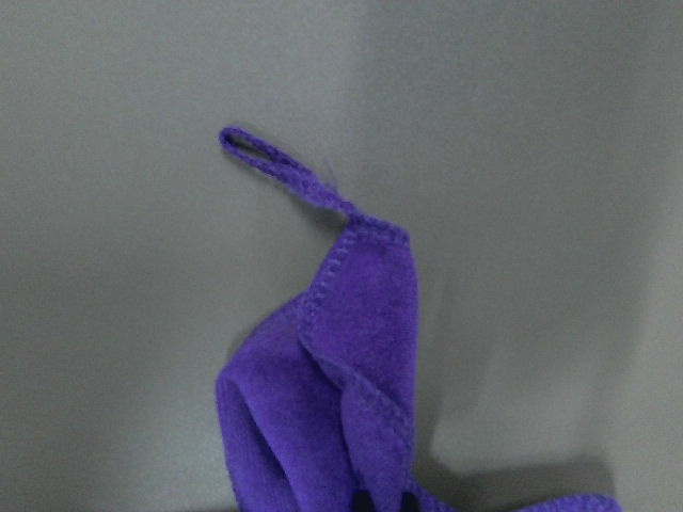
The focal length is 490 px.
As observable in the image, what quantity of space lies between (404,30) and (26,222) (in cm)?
13.9

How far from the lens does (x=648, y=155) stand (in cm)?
17.2

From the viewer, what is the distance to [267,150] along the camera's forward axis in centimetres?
16.5

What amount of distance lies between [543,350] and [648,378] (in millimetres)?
42

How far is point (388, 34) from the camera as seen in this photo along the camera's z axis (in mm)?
161

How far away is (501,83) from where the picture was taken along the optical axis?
6.50 inches

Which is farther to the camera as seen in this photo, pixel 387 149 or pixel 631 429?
pixel 631 429

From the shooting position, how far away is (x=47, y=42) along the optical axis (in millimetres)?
154

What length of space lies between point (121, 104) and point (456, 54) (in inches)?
4.37

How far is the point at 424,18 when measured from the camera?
0.161 metres

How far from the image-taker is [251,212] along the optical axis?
168mm

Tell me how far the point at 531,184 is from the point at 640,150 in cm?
4.0

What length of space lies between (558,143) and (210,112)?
0.118 meters

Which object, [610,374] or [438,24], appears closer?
[438,24]

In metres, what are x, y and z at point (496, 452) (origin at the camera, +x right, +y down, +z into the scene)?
(0.058, 0.075, 0.187)

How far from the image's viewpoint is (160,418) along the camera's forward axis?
6.92 inches

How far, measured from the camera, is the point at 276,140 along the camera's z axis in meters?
0.165

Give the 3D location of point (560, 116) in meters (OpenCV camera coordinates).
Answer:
(0.074, -0.047, 0.168)

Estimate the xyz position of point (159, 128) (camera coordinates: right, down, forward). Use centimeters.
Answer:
(-6.0, -4.1, 16.3)

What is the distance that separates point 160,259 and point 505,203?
0.119 metres

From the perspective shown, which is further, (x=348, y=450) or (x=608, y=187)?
(x=608, y=187)
